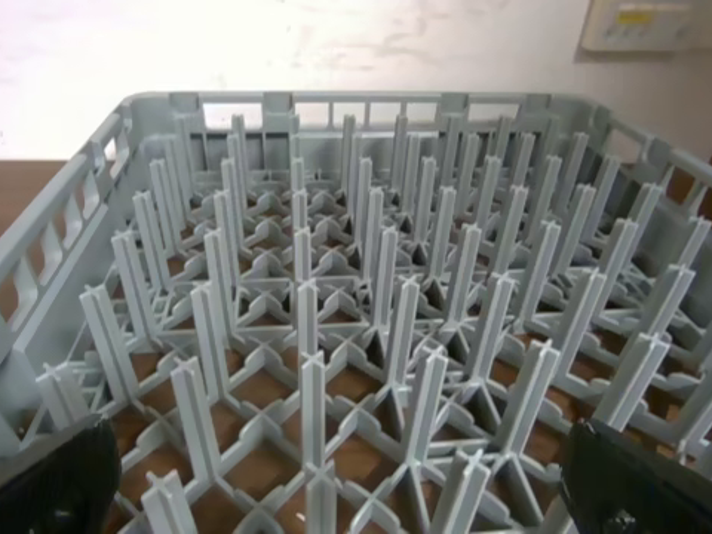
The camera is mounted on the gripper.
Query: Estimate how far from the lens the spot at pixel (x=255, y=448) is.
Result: 26.8 cm
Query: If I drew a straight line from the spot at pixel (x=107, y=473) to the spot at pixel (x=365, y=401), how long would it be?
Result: 21.1 cm
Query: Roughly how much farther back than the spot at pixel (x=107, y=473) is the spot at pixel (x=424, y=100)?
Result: 42.1 cm
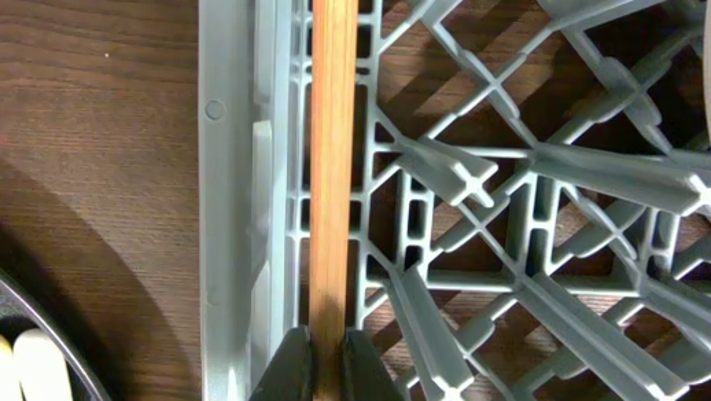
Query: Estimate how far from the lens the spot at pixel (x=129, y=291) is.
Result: 20.0 cm
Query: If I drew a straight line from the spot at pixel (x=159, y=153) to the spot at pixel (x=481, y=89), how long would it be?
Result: 13.5 cm
